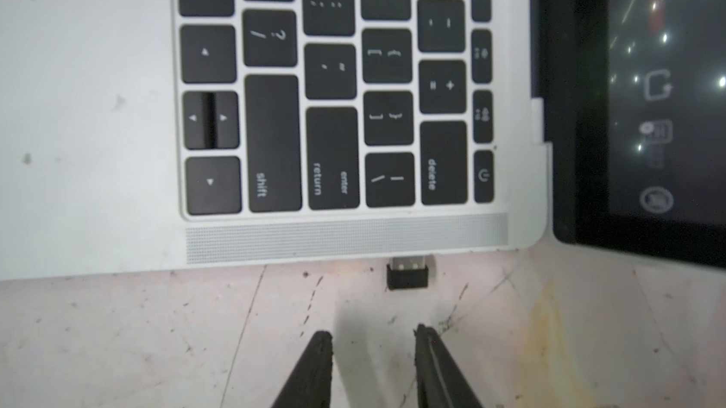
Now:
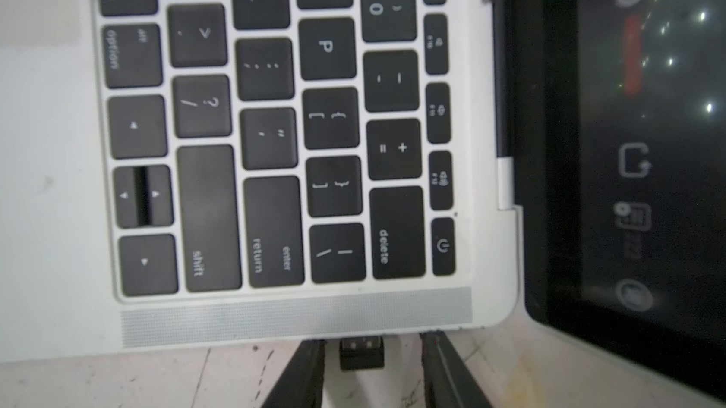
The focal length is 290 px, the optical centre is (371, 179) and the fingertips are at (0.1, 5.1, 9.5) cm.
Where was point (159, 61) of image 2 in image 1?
out of view
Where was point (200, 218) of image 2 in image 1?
[264, 142]
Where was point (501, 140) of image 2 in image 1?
[535, 83]
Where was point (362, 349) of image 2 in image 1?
[409, 270]
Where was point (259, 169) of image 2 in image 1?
[320, 99]
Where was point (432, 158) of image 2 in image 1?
[475, 96]
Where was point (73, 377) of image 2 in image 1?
[127, 301]
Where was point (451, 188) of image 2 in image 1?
[491, 124]
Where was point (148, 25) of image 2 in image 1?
out of view
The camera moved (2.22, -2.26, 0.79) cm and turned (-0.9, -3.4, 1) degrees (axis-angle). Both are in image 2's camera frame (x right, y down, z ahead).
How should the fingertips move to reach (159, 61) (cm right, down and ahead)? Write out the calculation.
Match in image 1: out of view, so can't triangulate
Depth by eye ≈ 8.3 cm
Right of the camera ≈ -6.1 cm
Down from the camera ≈ -3.2 cm
Offset = (right, down, depth) - fingertips = (-6.1, -3.2, 8.3) - (0.1, 5.1, 9.5) = (-6.2, -8.3, -1.2) cm
Is that point where the fingertips would close? no
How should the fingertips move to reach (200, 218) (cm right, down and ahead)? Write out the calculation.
Match in image 1: (264, 142)
Lens distortion: small
Without the rotation = (264, 142) rotated by (0.9, 3.4, -1) degrees = (282, 140)
Disparity in x = 282 - 200 = 82 px
Pixels from centre = 282 - 371 = -89 px
Depth = (focal length × move right - pixels from centre × move ahead) / disparity = (290 × 2.22 - (-89) × 0.79) / 82 = (643.8 - (-70.31)) / 82 = 714.11 / 82 = 8.7 cm
Right of the camera = (x - centre x) × depth / focal length = (200 - 371) × 8.7 / 290 = -5.1 cm
Down from the camera = (y - centre y) × depth / focal length = (218 - 179) × 8.7 / 290 = 1.2 cm
Offset = (right, down, depth) - fingertips = (-5.1, 1.2, 8.7) - (0.1, 5.1, 9.5) = (-5.2, -3.9, -0.8) cm
Is that point where the fingertips would close? no
